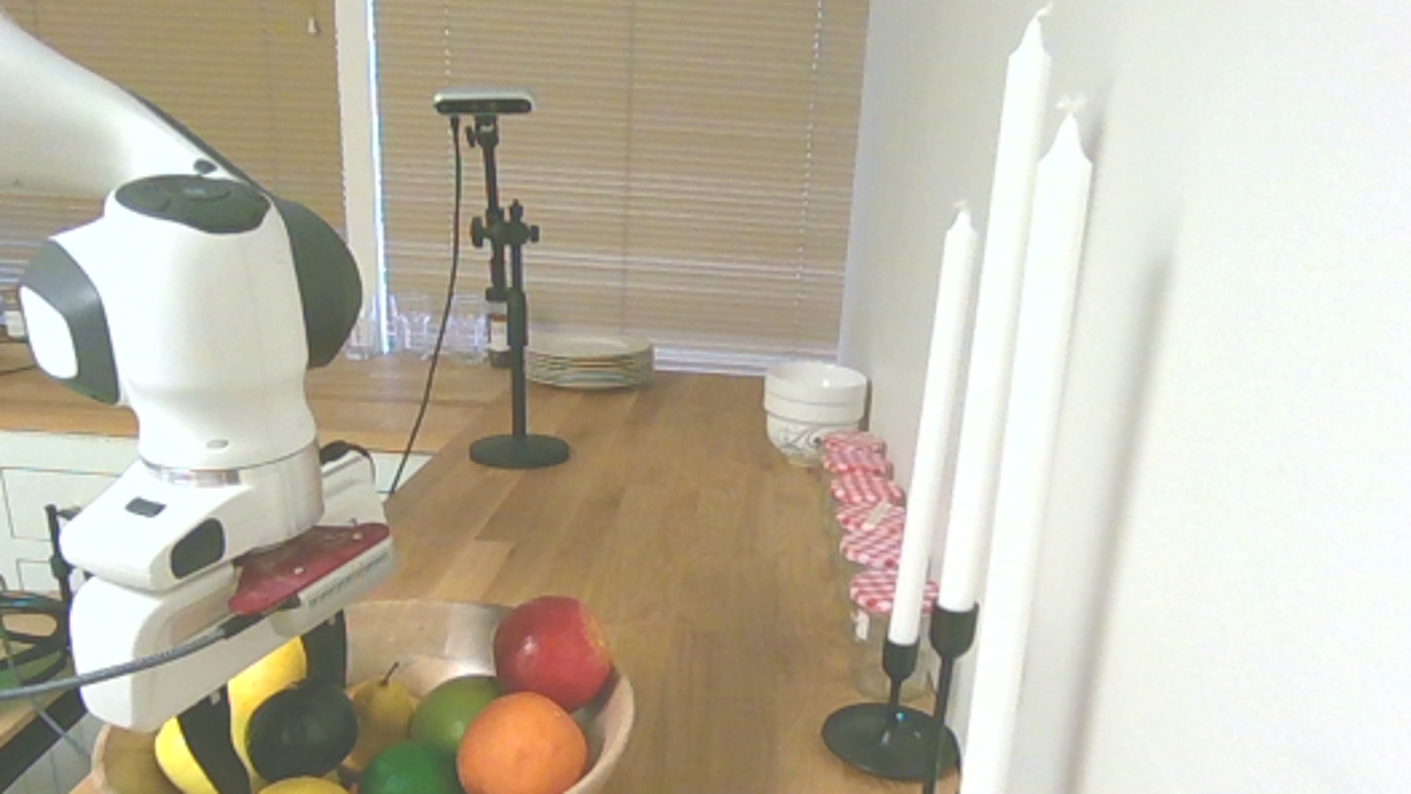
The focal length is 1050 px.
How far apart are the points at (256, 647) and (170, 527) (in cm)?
10.6
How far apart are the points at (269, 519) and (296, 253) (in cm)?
16.6
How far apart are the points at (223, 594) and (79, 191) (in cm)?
32.2
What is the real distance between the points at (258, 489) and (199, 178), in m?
0.154
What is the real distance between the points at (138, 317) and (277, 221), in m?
0.081
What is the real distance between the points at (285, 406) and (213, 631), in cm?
12.6
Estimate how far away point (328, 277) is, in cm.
61.6
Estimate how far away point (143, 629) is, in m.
0.502
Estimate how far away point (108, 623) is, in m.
0.499
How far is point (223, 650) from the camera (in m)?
0.560
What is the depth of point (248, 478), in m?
0.525
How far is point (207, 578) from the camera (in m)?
0.527
